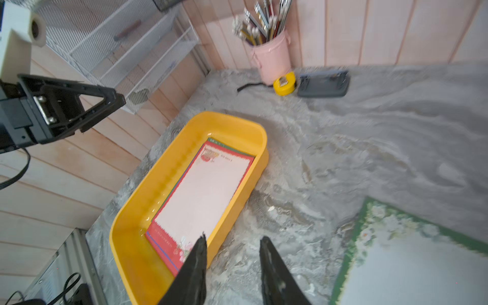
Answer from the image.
Q: Give the end-effector-frame move to the yellow storage box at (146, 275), all three parts.
A. 16.2 cm left; 24.4 cm up; 12.0 cm forward B. 16.2 cm right; 24.4 cm up; 12.0 cm forward C. 16.2 cm left; 24.4 cm down; 12.0 cm forward D. 16.2 cm right; 24.4 cm down; 12.0 cm forward
A: C
